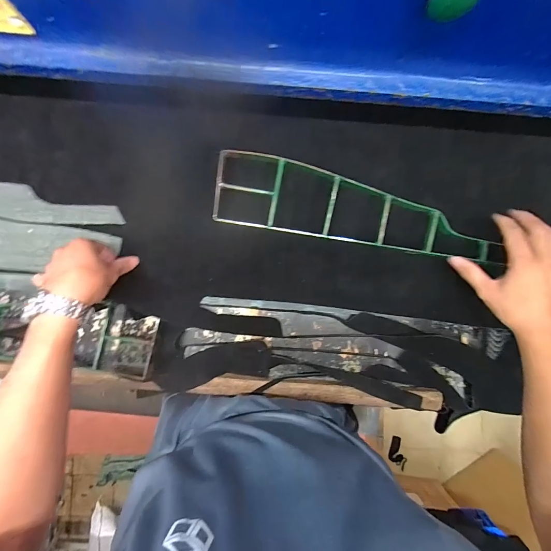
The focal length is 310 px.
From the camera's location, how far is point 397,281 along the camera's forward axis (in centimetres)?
48.0

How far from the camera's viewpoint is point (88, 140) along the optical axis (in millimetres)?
482

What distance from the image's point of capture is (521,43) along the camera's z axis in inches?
20.67

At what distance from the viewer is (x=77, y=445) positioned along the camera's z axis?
4.959 ft

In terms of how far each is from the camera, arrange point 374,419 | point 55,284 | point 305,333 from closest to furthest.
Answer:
point 55,284 → point 305,333 → point 374,419

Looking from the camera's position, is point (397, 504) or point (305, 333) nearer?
point (397, 504)

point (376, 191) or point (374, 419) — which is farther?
point (374, 419)

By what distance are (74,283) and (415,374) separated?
0.52 metres

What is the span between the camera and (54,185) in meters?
0.50

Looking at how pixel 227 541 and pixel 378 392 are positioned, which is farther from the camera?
pixel 378 392

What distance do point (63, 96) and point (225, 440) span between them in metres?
0.53

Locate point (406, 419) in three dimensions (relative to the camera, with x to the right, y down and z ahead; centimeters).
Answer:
(68.6, 75.0, 162.1)

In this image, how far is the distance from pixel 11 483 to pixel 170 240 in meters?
0.33

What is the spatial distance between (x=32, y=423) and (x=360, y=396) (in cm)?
42.3

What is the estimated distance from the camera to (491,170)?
483 millimetres

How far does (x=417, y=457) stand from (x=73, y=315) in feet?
6.07

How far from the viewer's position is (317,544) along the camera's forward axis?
0.20 m

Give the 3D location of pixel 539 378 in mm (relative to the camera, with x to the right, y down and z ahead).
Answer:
(323, 126, 380)

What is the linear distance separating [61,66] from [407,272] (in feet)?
1.75

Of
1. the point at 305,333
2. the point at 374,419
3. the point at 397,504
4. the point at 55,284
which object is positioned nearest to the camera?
the point at 397,504

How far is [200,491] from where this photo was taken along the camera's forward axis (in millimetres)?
241

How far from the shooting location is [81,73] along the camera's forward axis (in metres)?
0.39

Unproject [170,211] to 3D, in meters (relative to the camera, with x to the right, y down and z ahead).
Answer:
(-0.166, -0.102, 0.492)
